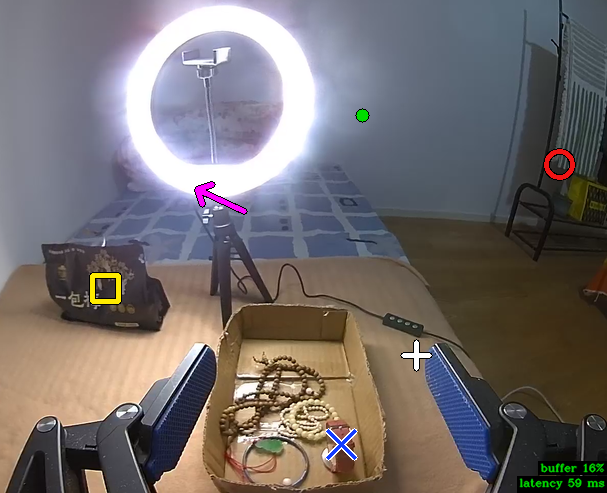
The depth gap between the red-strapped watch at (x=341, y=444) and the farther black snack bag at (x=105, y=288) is 19.2 cm.
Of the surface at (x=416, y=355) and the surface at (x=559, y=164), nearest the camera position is the surface at (x=416, y=355).
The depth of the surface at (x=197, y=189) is 41.8 cm.
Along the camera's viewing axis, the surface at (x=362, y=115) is 158.0 cm out.
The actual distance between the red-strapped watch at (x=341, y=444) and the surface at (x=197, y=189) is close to 36.2 cm.
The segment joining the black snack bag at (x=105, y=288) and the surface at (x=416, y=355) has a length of 51.0 cm.
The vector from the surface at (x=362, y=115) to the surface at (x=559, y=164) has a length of 117.6 cm.
